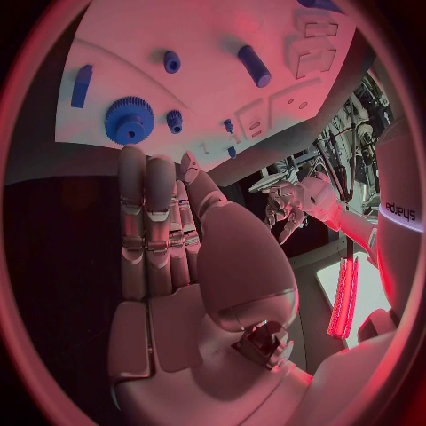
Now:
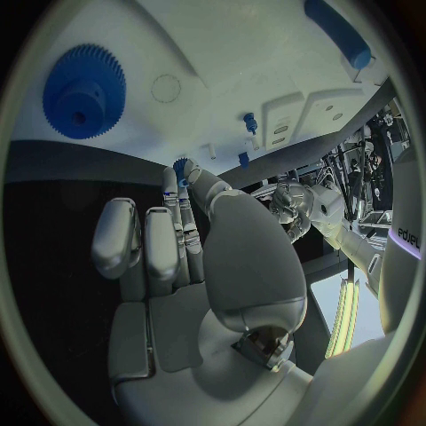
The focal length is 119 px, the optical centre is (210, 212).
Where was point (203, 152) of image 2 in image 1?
[200, 149]
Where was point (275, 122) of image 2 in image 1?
[247, 121]
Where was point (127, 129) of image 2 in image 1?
[150, 139]
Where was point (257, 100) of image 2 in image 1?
[230, 110]
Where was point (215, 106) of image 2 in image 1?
[202, 120]
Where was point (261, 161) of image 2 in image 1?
[249, 152]
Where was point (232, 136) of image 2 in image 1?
[218, 136]
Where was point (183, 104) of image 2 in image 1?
[183, 122]
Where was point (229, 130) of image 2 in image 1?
[215, 133]
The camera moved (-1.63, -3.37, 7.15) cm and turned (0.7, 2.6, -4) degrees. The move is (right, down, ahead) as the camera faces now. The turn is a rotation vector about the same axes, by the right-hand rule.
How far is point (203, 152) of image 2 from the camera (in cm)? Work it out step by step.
In image 1: (200, 149)
Lens distortion: too large to triangulate
Estimated depth ≈ 18.6 cm
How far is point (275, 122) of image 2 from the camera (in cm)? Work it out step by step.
In image 1: (247, 121)
Lens distortion: too large to triangulate
Estimated depth ≈ 13.1 cm
